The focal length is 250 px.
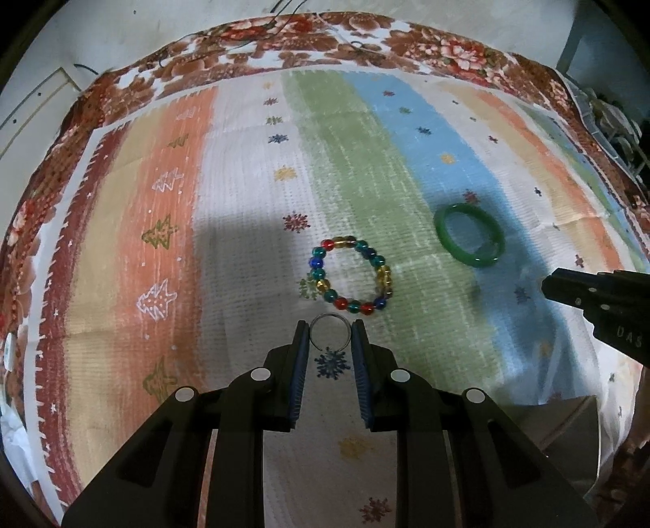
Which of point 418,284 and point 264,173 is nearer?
point 418,284

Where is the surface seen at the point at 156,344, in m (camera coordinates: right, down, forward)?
(-0.135, 0.060, 0.155)

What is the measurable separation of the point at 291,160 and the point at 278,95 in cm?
17.4

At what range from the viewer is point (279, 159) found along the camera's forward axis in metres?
0.24

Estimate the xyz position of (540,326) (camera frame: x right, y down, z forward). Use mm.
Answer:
(205, 57, 174)

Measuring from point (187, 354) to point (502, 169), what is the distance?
1.370 feet

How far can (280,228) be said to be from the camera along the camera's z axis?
20.6cm

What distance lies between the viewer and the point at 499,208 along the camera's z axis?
0.23 m

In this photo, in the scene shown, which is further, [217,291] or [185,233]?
[185,233]

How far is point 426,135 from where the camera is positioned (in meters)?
0.28

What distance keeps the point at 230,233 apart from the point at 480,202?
0.854ft

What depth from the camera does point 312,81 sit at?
1.115ft

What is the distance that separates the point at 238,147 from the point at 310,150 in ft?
0.28

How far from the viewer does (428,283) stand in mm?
191

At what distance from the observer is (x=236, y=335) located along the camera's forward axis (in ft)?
0.54

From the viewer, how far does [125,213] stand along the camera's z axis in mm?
209

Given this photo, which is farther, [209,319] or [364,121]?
[364,121]
